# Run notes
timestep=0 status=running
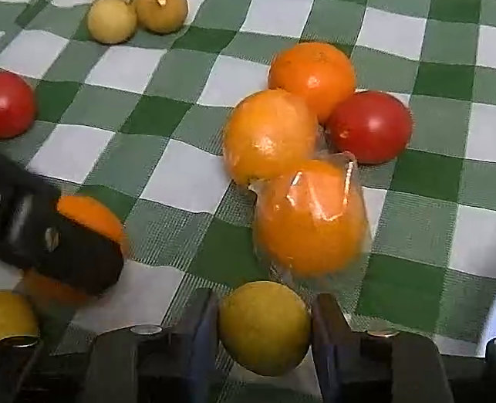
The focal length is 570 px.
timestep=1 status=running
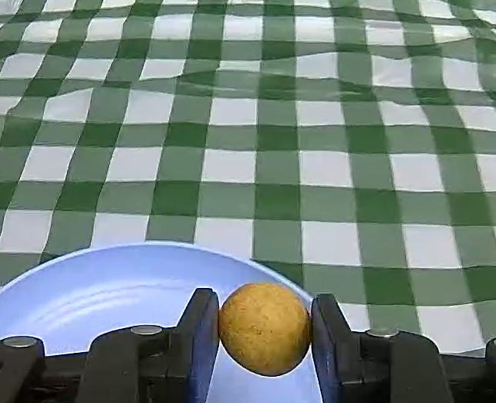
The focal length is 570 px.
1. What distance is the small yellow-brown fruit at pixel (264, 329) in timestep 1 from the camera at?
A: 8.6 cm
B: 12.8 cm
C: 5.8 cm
B
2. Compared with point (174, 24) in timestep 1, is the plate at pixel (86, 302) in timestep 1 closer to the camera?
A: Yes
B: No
A
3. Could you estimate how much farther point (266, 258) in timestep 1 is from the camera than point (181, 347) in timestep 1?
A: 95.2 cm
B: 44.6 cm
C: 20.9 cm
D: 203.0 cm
C
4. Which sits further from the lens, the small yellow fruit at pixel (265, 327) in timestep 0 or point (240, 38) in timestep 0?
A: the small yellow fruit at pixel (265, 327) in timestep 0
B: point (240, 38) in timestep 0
B
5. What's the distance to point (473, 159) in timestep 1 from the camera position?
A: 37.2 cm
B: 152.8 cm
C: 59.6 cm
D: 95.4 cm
A
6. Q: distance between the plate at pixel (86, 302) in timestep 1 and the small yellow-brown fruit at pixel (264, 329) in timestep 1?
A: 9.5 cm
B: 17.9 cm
B
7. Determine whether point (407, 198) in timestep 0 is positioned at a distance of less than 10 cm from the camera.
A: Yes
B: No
B
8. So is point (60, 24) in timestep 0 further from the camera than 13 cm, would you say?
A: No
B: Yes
B
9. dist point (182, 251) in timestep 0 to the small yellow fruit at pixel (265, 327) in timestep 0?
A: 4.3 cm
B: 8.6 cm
B
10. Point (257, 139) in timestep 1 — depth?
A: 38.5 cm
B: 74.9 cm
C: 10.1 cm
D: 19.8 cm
A
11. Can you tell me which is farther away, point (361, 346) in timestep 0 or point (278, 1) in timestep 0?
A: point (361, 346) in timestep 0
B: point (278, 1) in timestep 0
B
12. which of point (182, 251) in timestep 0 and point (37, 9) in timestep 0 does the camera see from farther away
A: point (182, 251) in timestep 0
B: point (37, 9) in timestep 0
B
